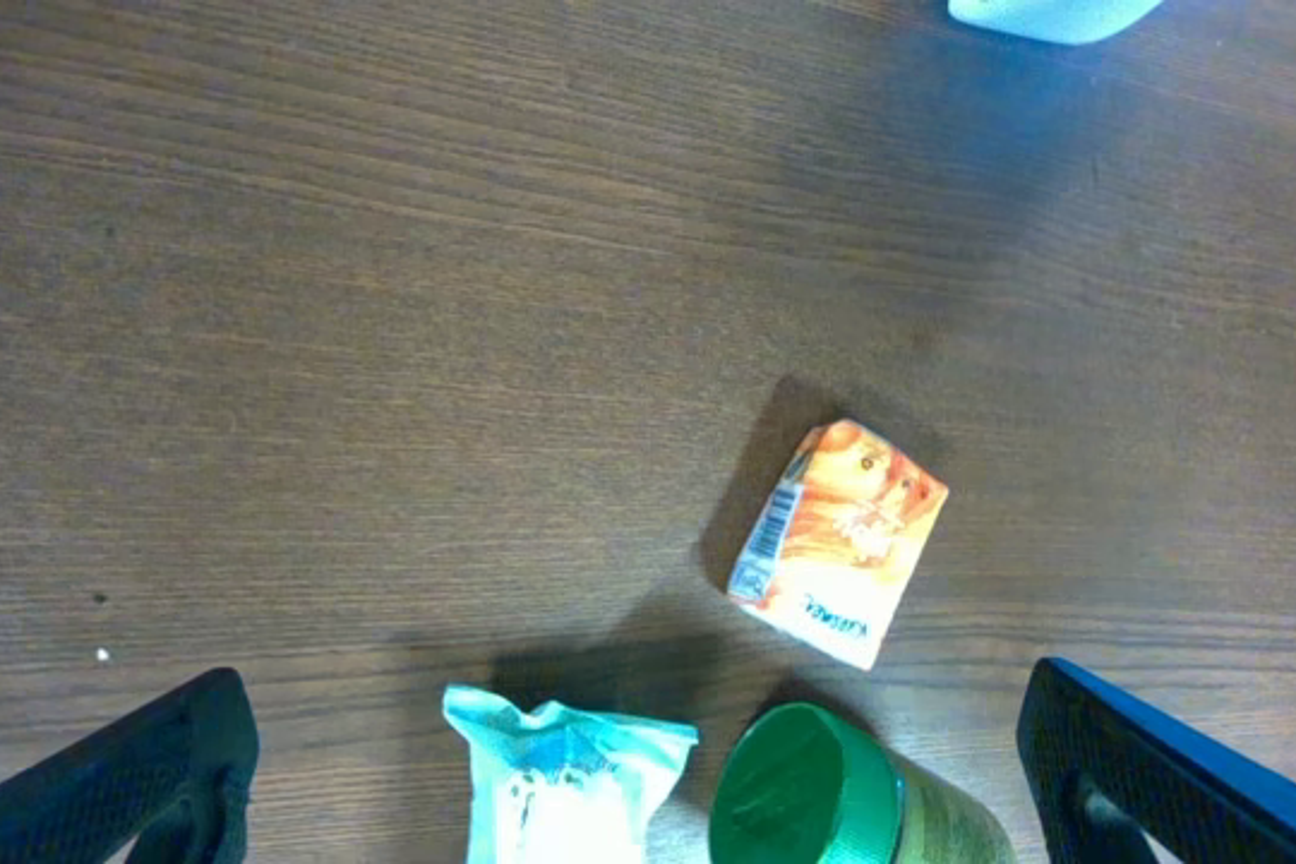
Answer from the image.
(1) Can you estimate how wide the yellow packet actually is?
Solution: Approximately 5.7 cm
(2) How far back from the lens is the yellow packet?
Solution: Approximately 27.4 cm
(3) Can you tell how far the green lid is from the camera?
Solution: Approximately 24.2 cm
